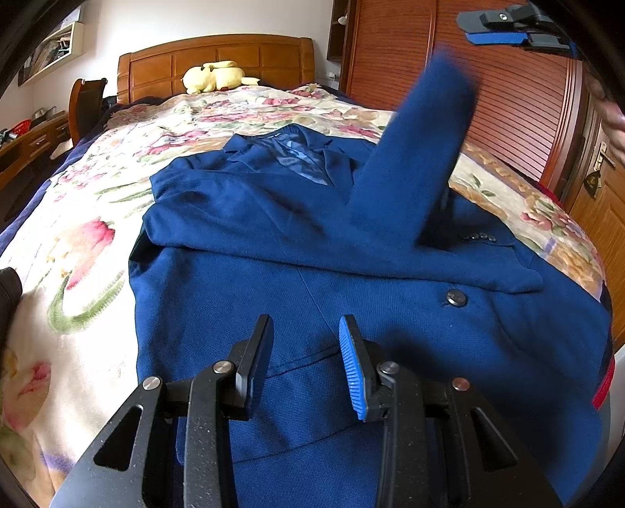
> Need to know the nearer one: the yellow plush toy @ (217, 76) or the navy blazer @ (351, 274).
the navy blazer
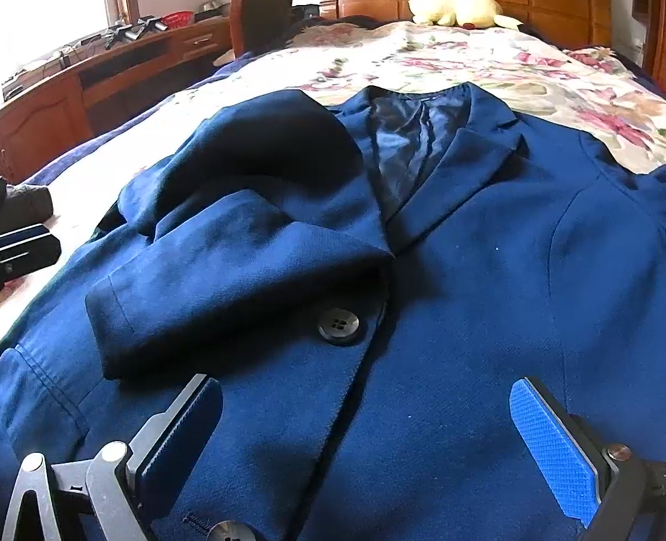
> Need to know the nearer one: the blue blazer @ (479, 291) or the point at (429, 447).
the point at (429, 447)
